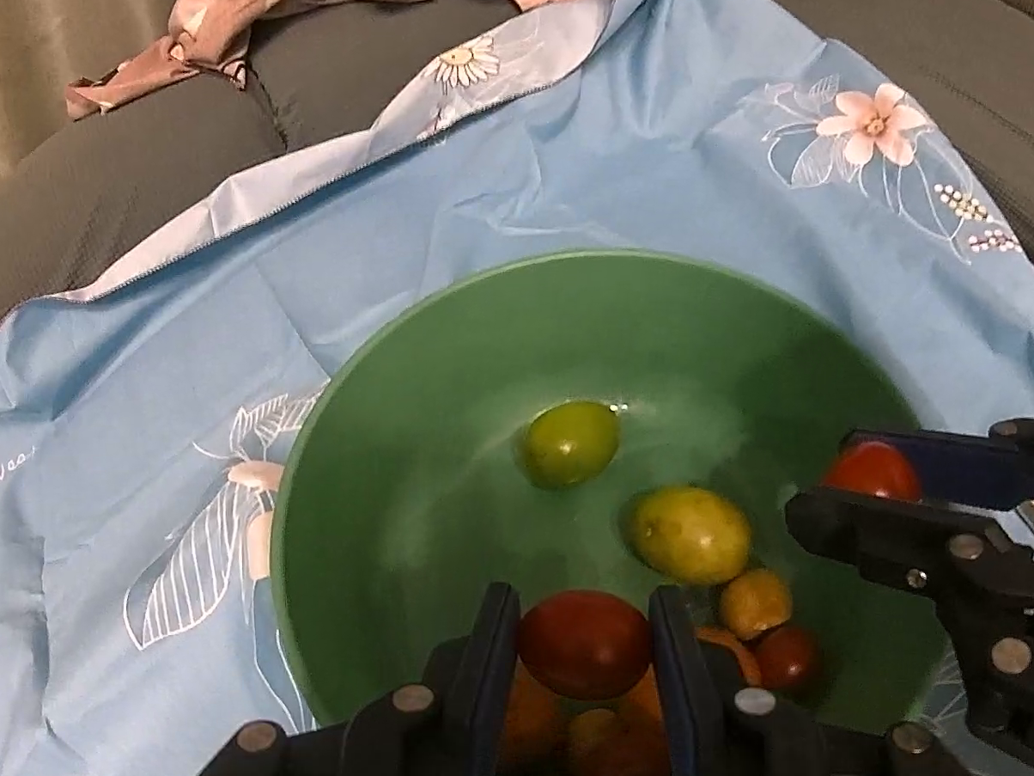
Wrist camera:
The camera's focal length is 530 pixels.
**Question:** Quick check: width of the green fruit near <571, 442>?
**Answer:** 45 millimeters

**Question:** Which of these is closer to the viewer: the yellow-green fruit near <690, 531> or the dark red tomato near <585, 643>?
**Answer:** the dark red tomato

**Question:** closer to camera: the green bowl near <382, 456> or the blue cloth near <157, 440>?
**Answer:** the green bowl

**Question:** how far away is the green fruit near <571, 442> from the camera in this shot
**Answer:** 209 millimeters

